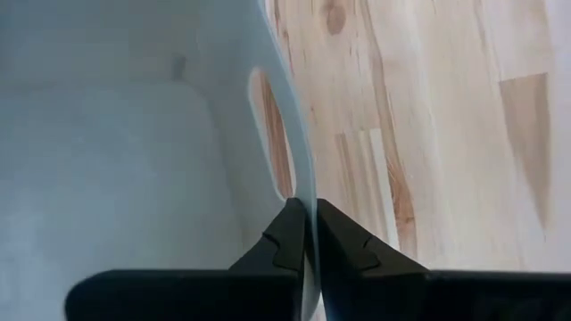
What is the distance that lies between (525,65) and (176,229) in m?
0.283

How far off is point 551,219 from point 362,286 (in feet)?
0.786

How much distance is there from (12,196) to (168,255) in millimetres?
106

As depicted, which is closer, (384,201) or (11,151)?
(11,151)

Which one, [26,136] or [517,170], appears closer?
[26,136]

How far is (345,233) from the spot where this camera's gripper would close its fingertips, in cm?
3.3

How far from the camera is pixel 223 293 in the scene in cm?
3.5

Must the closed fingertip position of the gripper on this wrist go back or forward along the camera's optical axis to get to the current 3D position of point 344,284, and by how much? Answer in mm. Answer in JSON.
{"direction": "back", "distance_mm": 42}

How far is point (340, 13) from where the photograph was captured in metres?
0.261

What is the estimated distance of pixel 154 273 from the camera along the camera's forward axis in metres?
0.035

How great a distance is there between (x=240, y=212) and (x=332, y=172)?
0.328 ft

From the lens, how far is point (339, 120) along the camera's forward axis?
10.29 inches

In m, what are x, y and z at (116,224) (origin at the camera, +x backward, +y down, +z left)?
(-0.190, 0.041, 0.114)

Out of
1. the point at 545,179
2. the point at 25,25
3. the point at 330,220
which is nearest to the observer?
the point at 330,220

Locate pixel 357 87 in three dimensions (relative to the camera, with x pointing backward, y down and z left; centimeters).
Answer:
(-25.6, -6.7, -6.2)

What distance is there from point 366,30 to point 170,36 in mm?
164

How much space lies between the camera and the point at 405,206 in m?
0.244

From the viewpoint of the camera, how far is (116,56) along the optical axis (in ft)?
0.618

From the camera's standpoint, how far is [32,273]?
0.600ft

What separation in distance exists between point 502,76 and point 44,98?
33.3 cm

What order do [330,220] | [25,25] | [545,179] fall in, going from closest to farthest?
[330,220]
[25,25]
[545,179]

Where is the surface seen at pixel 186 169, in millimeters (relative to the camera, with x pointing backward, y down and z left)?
(-199, 5, 70)

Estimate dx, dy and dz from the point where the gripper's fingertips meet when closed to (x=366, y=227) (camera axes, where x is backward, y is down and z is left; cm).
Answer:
(-14.4, 3.8, -5.9)

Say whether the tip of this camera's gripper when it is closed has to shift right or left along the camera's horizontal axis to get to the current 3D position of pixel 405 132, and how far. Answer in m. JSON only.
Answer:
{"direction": "right", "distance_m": 0.090}

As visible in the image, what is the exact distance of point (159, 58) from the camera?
0.192 m

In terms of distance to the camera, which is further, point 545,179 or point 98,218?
point 545,179

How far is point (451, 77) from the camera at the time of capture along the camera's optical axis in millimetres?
233
